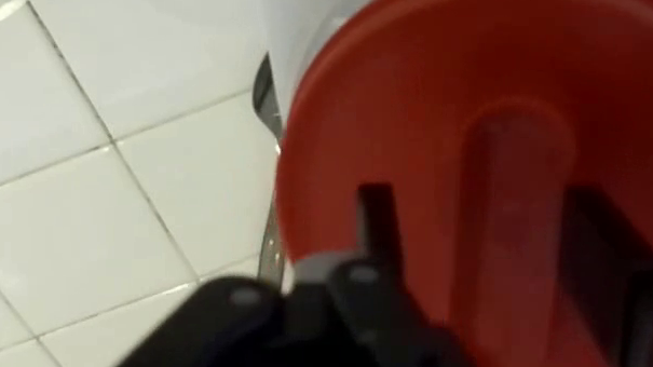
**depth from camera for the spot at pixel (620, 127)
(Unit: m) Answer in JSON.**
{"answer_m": 0.166}

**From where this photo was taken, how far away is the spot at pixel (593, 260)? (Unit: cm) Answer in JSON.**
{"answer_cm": 15.2}

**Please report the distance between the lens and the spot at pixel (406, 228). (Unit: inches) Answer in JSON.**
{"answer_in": 7.1}

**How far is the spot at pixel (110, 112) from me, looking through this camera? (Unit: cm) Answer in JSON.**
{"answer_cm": 43.7}

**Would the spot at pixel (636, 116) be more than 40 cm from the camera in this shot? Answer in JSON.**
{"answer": false}

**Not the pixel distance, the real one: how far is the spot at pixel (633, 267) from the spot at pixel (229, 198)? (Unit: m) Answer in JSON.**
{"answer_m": 0.364}

